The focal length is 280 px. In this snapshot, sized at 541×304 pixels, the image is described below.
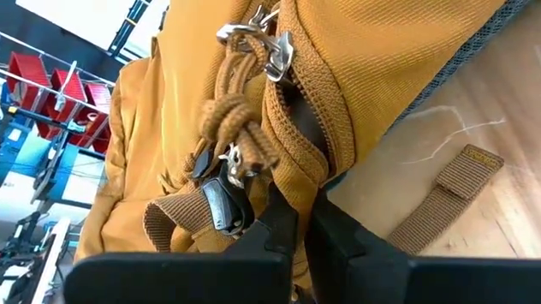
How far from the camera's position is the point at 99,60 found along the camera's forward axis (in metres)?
3.226

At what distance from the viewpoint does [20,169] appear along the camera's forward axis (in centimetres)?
208.8

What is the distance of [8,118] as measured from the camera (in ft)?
6.710

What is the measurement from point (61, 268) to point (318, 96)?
8.235 feet

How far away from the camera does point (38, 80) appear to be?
114.87 inches

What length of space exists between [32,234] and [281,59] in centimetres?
281.5

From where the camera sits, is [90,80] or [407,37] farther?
[90,80]

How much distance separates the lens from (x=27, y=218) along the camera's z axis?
214.0 centimetres

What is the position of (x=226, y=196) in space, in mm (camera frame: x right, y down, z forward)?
(-18, 18, 110)

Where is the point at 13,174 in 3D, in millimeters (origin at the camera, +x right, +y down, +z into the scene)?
(-1900, 165, 2048)

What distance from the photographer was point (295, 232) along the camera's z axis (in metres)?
0.073

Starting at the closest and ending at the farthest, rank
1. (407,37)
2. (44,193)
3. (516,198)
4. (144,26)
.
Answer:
(407,37) < (516,198) < (44,193) < (144,26)

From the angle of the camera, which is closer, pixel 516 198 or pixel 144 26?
pixel 516 198

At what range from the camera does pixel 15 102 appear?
10.123 feet

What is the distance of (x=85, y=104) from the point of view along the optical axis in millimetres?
3105

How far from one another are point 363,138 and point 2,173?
257.2 centimetres

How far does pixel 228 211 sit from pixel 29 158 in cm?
272.6
